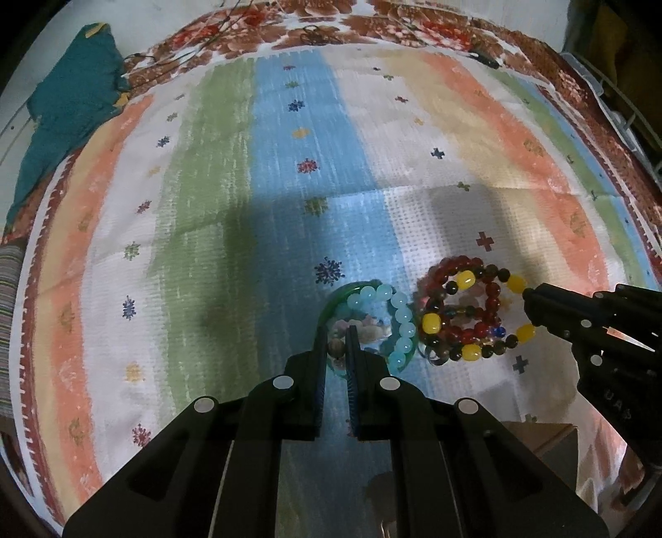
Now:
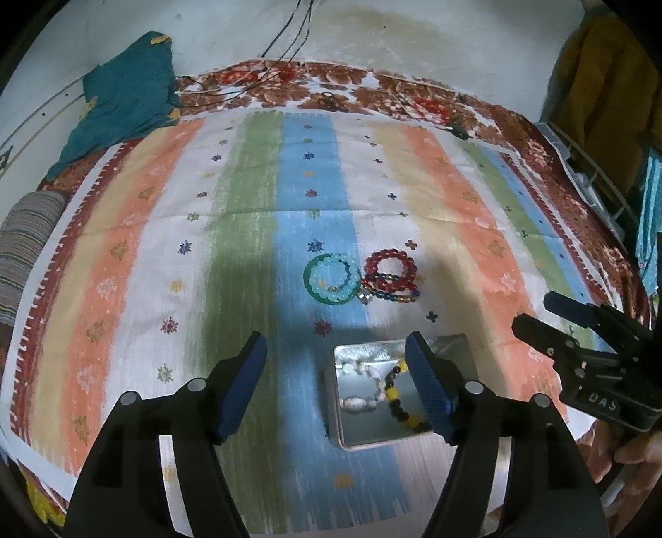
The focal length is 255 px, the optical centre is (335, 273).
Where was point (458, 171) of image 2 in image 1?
[505, 109]
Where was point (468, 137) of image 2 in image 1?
[498, 65]
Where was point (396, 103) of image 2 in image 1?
[402, 29]
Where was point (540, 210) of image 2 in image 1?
[595, 159]
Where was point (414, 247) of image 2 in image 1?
[490, 246]
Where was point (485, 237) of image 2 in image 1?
[564, 209]
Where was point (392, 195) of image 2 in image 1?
[438, 153]
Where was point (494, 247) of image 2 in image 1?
[575, 223]
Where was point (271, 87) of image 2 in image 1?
[236, 35]
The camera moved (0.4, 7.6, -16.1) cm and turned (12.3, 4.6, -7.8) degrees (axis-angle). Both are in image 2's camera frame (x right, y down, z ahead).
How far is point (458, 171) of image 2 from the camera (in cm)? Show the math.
In image 1: (505, 109)
Lens distortion: too large to triangulate
Depth ≈ 53.8 cm
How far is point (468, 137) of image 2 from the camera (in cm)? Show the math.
In image 1: (498, 65)
Lens distortion: too large to triangulate
Depth ≈ 68.4 cm
